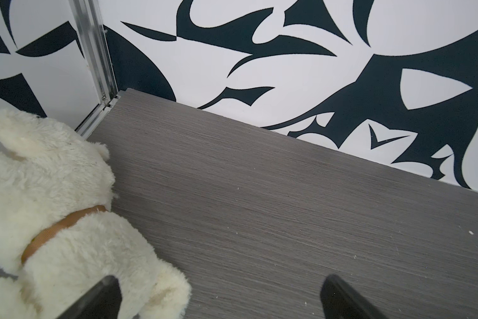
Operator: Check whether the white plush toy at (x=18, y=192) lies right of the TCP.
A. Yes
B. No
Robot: B.
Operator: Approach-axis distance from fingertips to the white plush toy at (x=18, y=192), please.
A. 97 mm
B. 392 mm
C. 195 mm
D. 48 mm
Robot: A.
